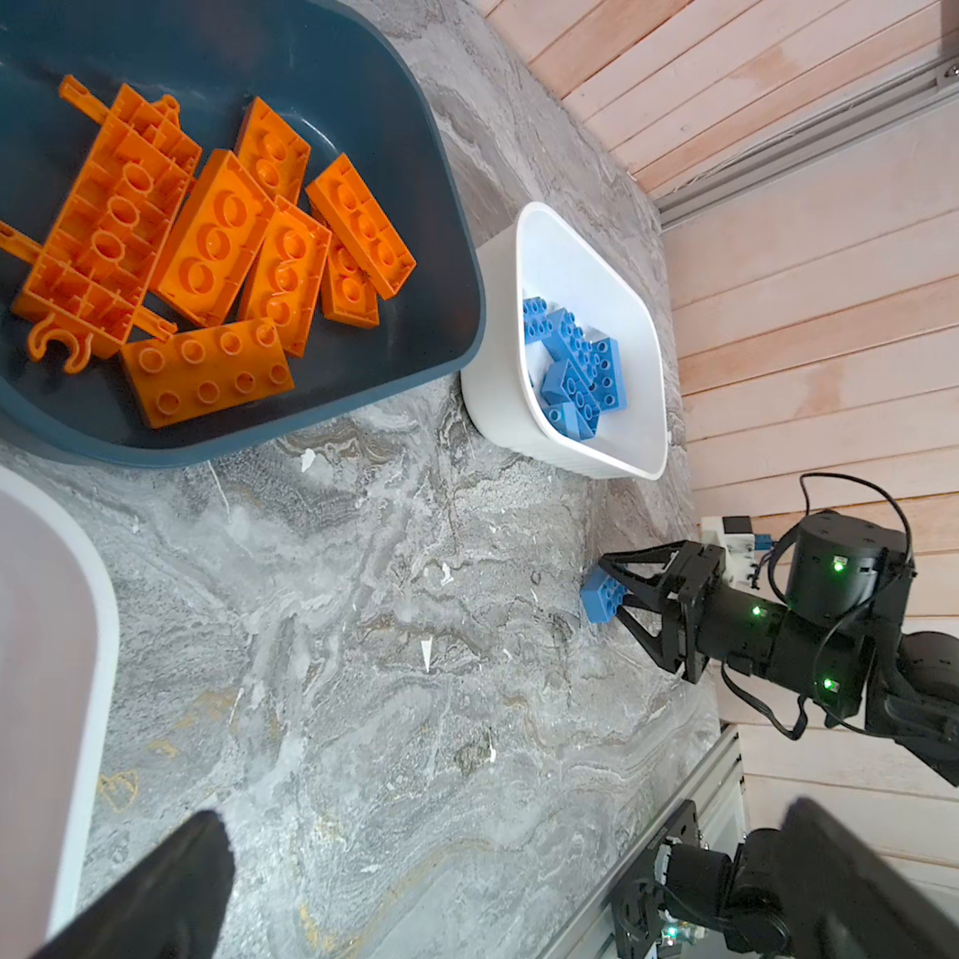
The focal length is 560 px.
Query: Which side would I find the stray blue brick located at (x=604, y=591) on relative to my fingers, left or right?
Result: Pretty sure it's right.
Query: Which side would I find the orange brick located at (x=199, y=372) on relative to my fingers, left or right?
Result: Pretty sure it's left.
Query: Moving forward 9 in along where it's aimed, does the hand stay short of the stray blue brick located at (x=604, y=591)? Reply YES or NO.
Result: YES
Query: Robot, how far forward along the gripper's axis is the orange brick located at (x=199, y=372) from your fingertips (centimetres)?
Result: 18.0 cm or so.
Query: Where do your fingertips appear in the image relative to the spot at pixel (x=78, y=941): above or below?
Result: In the image, the fingertips are above the spot at pixel (x=78, y=941).
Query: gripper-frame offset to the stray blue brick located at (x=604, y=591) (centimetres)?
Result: It's 10.0 cm to the right, 19.9 cm down and 36.5 cm forward in the gripper's frame.
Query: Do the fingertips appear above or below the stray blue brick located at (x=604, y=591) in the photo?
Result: The fingertips appear below the stray blue brick located at (x=604, y=591) in the photo.
